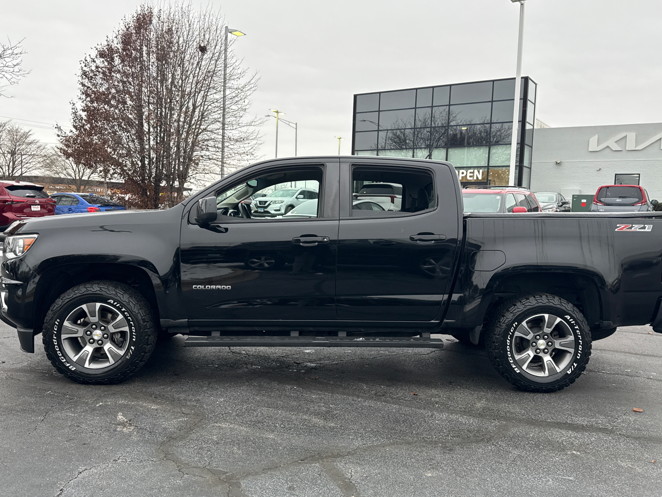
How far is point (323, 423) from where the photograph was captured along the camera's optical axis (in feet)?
13.0

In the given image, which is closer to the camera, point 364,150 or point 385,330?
point 385,330

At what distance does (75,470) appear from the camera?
3.20m

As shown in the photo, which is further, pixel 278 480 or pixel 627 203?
pixel 627 203

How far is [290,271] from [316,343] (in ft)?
1.97

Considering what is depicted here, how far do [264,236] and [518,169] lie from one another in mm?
33806

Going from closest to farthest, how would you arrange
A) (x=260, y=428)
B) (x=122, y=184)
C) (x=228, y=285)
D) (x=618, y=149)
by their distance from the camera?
(x=260, y=428) < (x=228, y=285) < (x=122, y=184) < (x=618, y=149)

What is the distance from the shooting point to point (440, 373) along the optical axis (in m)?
5.27

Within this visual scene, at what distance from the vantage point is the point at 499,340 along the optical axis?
4.68m

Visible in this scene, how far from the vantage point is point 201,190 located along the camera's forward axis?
4844 mm

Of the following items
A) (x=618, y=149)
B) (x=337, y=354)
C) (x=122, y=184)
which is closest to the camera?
(x=337, y=354)

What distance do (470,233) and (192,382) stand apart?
8.50 ft

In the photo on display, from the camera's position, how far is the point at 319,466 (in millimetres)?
3284

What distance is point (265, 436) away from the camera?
371cm

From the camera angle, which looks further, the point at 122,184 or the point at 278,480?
the point at 122,184

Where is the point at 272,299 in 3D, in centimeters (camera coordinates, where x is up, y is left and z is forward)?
(-41, 47, 464)

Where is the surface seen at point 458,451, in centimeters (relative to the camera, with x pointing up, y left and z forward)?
(-124, -78, 353)

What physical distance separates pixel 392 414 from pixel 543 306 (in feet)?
5.07

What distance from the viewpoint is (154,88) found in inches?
757

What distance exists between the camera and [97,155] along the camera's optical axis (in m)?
19.0

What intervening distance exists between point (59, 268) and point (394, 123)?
3668cm

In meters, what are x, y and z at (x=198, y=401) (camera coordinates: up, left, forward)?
(-1.15, 0.99, 4.37)

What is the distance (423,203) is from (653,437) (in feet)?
7.74
